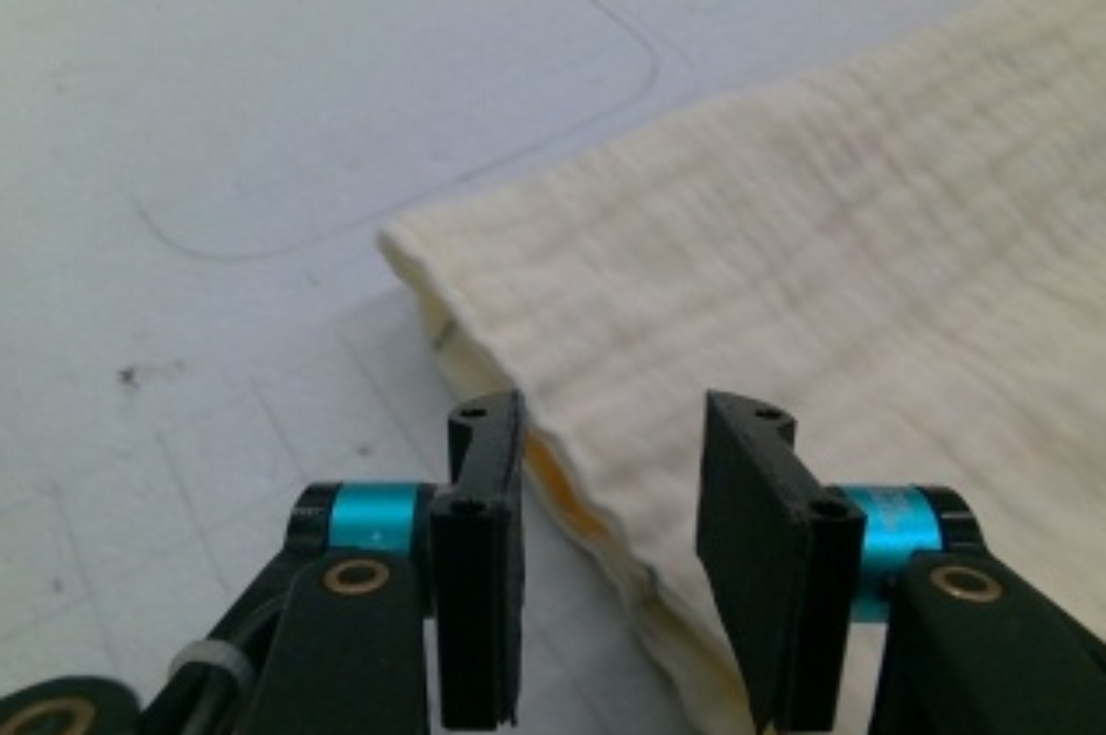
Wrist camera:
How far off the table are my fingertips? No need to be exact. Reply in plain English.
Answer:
The tips are 2 cm up.
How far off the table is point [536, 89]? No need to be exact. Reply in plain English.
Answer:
It's 0 cm up.
